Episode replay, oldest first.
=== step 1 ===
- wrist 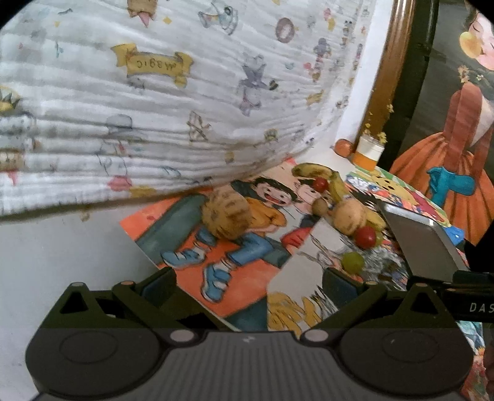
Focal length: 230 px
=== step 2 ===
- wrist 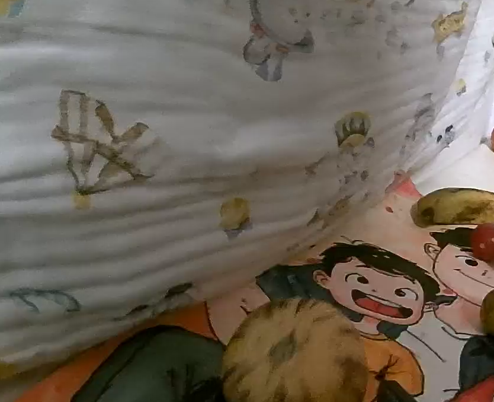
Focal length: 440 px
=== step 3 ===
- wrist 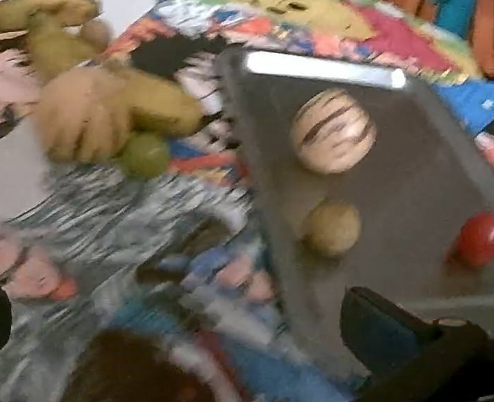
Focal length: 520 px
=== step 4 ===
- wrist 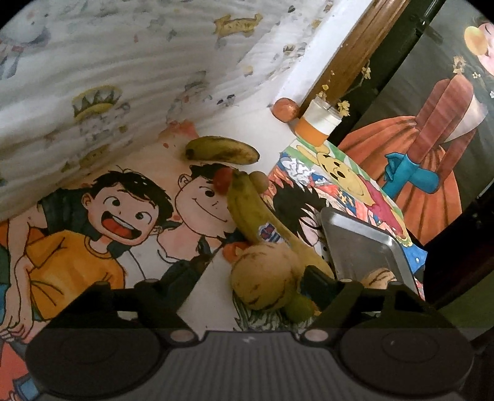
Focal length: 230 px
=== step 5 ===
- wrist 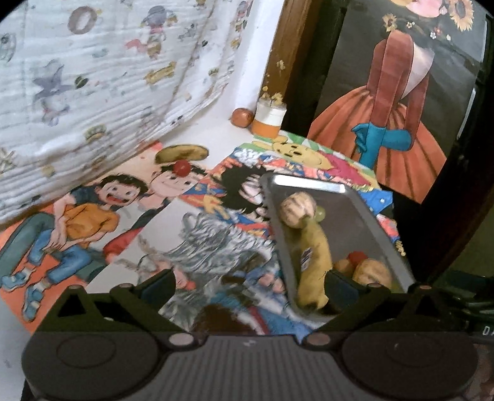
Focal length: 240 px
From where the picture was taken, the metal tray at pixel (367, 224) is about 37.6 centimeters away.
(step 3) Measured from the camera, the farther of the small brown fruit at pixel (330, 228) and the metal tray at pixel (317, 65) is the metal tray.
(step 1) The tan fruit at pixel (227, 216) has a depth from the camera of 21.5 centimeters.
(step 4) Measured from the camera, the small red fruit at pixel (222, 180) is 23.5 centimeters away.
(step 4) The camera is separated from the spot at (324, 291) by 11.1 centimeters.
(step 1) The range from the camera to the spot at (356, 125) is 69.9 centimeters.
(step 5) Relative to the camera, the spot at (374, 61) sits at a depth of 66.9 centimeters.
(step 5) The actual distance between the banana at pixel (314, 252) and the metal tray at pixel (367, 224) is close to 18.6 centimeters.
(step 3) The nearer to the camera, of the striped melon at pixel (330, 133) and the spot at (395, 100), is the striped melon at pixel (330, 133).
